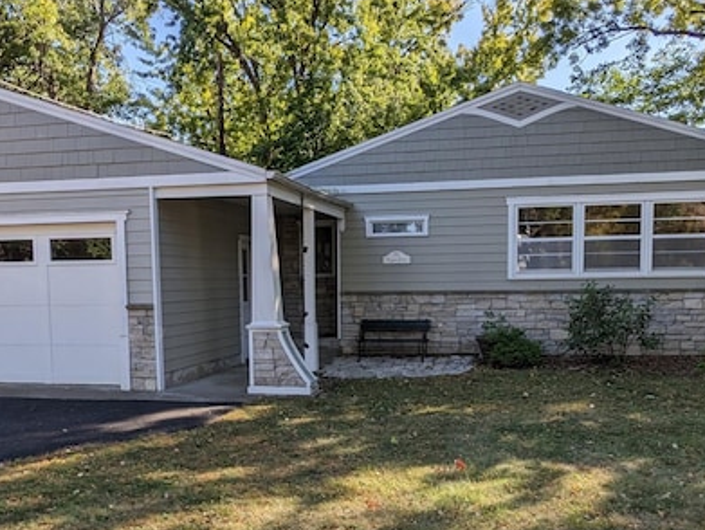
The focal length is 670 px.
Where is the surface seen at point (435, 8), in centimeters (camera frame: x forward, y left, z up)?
(2086, -251, 774)

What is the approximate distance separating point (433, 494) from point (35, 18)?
21.1 meters

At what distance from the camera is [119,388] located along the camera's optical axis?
337 inches

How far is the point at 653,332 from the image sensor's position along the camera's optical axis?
10549 mm

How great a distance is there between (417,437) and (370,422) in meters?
0.71

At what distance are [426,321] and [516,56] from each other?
33.9 feet

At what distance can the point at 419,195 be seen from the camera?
11.4 m

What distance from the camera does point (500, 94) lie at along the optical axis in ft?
36.8

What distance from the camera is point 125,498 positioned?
4.51 m

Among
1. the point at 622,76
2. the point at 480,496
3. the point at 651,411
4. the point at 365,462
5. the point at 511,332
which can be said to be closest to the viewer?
the point at 480,496

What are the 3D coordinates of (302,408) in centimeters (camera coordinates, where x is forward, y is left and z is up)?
(742, 57, -162)

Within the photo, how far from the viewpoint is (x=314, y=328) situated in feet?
32.8

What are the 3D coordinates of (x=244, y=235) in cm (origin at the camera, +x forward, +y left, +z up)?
(1175, 190, 51)

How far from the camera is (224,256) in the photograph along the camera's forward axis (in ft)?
35.5

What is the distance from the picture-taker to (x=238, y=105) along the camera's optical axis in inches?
773

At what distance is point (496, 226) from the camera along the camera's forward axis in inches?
436

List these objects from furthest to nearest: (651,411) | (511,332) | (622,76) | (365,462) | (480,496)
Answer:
1. (622,76)
2. (511,332)
3. (651,411)
4. (365,462)
5. (480,496)

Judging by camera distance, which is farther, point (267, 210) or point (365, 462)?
point (267, 210)

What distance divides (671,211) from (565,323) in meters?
2.37

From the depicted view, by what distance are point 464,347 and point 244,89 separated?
1202 centimetres

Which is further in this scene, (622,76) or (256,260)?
(622,76)

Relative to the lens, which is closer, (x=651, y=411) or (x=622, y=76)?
(x=651, y=411)

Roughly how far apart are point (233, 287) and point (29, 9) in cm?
1469
